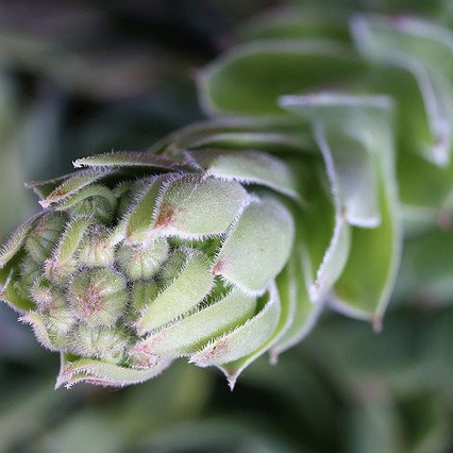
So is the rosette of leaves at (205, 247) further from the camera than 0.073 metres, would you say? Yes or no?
yes
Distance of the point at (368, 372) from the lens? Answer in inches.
Somewhere near 9.0 inches.
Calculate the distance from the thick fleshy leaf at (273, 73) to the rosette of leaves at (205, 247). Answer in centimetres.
Somewhere around 6.3 centimetres.
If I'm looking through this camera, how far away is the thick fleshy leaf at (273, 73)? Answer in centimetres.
Approximately 20.9 centimetres.
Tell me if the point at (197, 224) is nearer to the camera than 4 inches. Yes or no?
no
